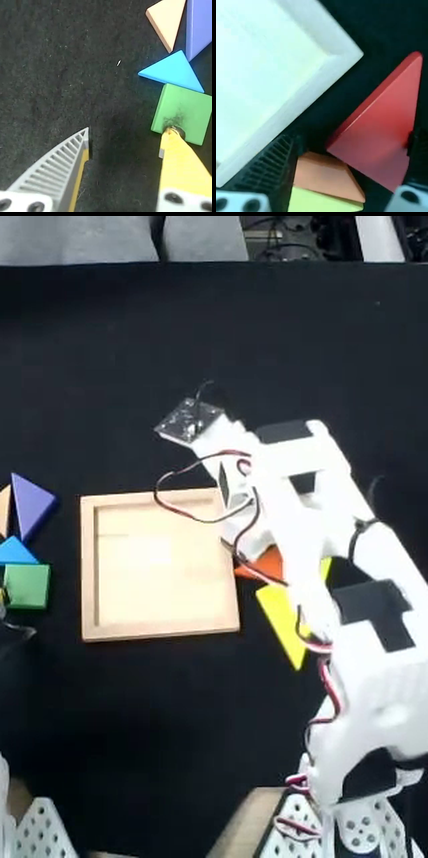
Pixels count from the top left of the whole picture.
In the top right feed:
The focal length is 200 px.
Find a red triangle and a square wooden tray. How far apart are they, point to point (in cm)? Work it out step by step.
Red triangle: pixel (381, 132), depth ~ 11.9 cm
Square wooden tray: pixel (327, 74), depth ~ 10.2 cm
Difference in the image plane ~ 4.5 cm
Depth difference = 11.9 - 10.2 = 1.7 cm
Total distance = sqrt(difference in the image plane**2 + depth difference**2) = sqrt(4.5**2 + 1.7**2) = 4.8 cm
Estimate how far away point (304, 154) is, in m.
0.124
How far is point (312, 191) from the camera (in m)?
0.133
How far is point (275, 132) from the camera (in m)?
0.118
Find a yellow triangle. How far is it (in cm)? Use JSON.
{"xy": [313, 201], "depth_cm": 13.7}
